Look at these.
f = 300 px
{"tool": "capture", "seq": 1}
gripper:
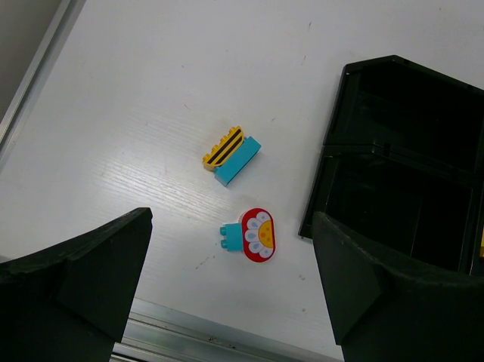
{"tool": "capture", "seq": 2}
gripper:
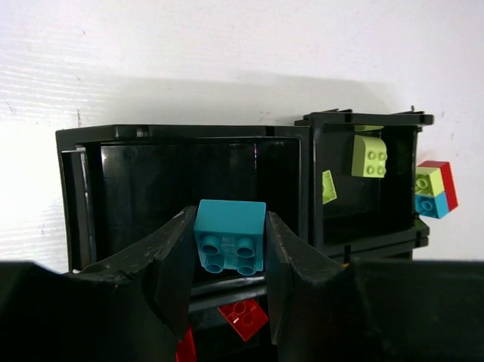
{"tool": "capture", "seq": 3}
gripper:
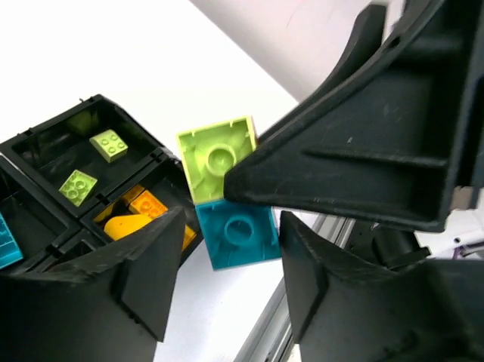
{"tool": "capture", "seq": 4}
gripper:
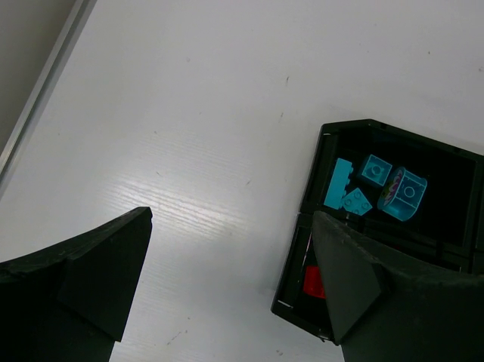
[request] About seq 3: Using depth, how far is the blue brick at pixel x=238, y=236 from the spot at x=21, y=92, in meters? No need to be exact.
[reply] 0.48 metres.
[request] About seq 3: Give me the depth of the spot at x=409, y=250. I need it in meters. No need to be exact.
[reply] 0.45 metres.
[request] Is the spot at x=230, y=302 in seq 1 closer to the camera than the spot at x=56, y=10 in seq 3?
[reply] Yes.
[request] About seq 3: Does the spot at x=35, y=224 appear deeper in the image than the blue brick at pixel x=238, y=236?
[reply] Yes.
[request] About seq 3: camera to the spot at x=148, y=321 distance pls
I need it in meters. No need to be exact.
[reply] 0.09 metres.
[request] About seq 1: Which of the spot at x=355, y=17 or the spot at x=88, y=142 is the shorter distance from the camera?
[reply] The spot at x=88, y=142.
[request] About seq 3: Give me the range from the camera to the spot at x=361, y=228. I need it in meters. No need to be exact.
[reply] 0.60 metres.
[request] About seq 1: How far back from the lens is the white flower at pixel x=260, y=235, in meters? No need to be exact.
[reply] 0.35 metres.
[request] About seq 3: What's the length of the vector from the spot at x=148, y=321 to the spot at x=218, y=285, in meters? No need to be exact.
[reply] 0.36 metres.
